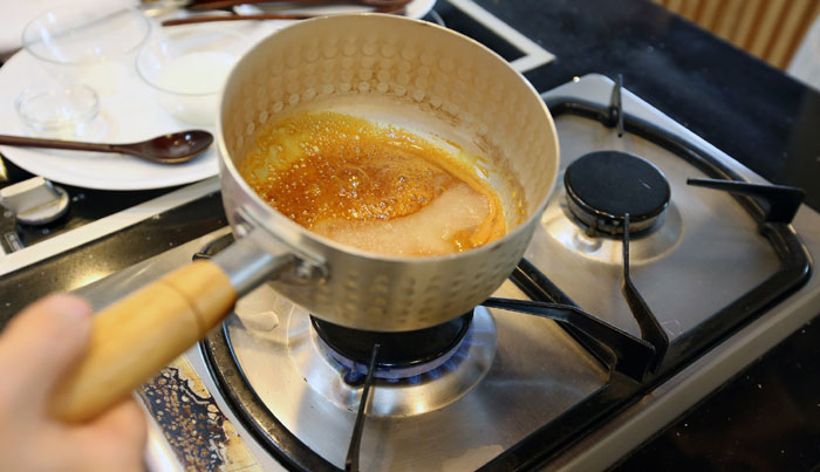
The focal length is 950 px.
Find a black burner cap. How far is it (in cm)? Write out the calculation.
Pixel: (394, 342)
Endpoints: (322, 340), (460, 340)
Size in pixels = 460 − 322 = 138 px
True size ≈ 7.9 cm
Depth = focal length × true size / size in pixels = 950 × 7.9 / 138 = 54.4 cm
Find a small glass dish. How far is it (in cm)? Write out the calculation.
Pixel: (190, 69)
Endpoints: (157, 101), (232, 31)
Size in pixels = √((232 − 157)² + (101 − 31)²) = 103 px
True size ≈ 8.1 cm
Depth = focal length × true size / size in pixels = 950 × 8.1 / 103 = 74.7 cm
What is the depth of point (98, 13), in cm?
80.4
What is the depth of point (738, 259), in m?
0.645
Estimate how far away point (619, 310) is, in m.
0.608
